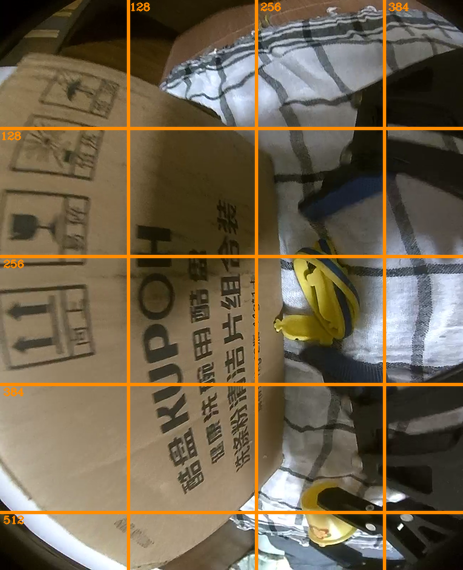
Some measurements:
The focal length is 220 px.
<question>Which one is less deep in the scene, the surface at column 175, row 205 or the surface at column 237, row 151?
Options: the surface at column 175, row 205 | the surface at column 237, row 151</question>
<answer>the surface at column 175, row 205</answer>
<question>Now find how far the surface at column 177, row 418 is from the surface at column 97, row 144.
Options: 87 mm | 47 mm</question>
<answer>87 mm</answer>
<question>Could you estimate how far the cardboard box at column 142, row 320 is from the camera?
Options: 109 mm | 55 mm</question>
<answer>55 mm</answer>
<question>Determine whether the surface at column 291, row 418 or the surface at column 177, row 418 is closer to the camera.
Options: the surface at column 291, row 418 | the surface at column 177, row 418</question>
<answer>the surface at column 177, row 418</answer>
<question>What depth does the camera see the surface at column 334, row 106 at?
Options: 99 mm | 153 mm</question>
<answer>99 mm</answer>
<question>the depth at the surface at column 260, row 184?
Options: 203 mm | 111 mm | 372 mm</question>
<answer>111 mm</answer>
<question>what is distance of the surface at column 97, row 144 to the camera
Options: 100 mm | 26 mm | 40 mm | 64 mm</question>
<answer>40 mm</answer>
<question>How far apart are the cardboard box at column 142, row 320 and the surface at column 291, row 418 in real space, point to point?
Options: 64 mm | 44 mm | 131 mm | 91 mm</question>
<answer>131 mm</answer>
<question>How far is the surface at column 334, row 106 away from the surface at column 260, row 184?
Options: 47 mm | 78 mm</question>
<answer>78 mm</answer>
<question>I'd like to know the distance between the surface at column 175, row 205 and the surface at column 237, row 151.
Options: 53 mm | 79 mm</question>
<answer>53 mm</answer>
